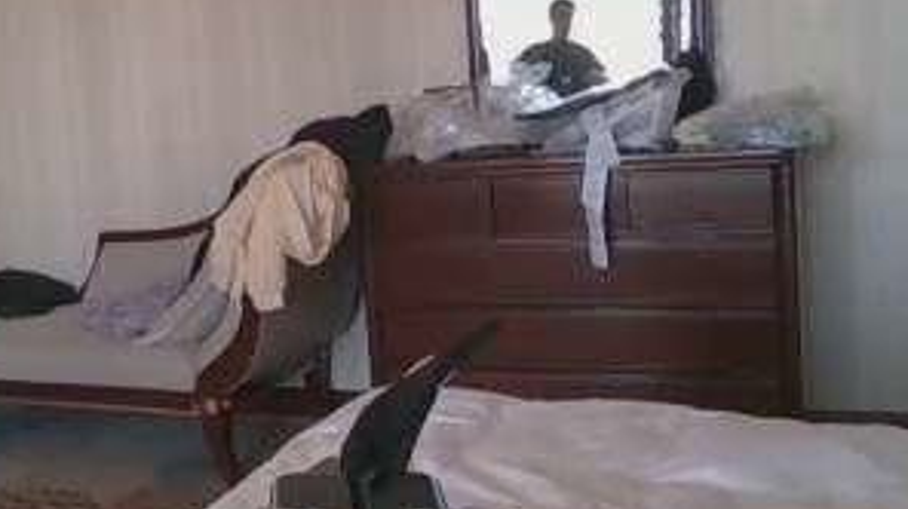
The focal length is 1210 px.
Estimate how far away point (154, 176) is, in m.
4.347
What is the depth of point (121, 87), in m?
4.367
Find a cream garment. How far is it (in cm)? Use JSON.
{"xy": [283, 216], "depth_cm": 325.0}
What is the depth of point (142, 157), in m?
4.365
